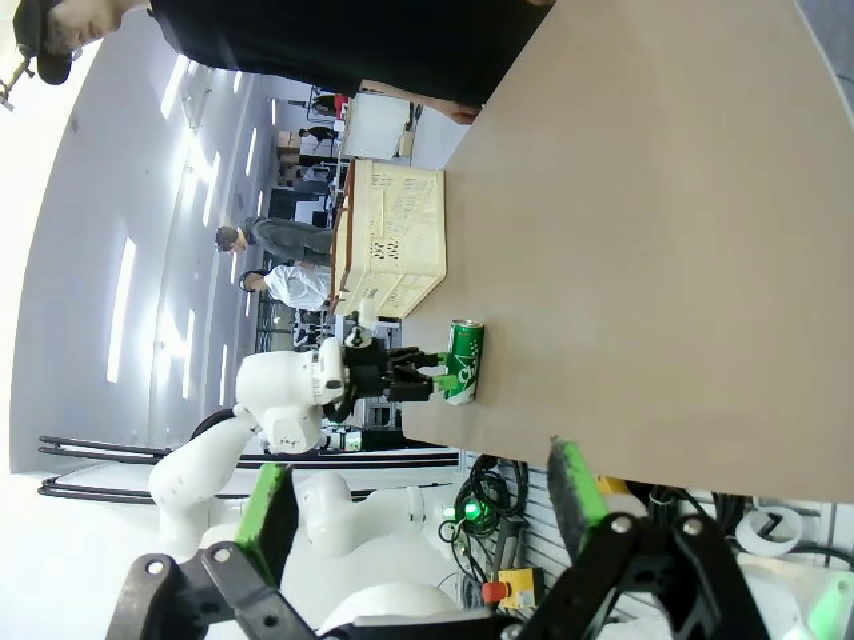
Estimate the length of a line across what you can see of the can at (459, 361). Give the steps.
Actual size ≈ 5.2 cm
Opposite edges: (448, 360), (479, 364)
Apparent size = sqrt((479 - 448)^2 + (364 - 360)^2) = 31 px
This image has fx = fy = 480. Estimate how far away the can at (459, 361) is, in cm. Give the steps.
Depth = focal length * actual size / apparent size = 480 * 5.2 / 31 = 80.5 cm
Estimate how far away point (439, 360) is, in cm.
78.8
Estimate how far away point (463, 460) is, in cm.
121.1
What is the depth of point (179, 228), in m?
4.518
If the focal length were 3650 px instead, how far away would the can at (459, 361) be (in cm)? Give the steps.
Depth = focal length * actual size / apparent size = 3650 * 5.2 / 31 = 612.3 cm
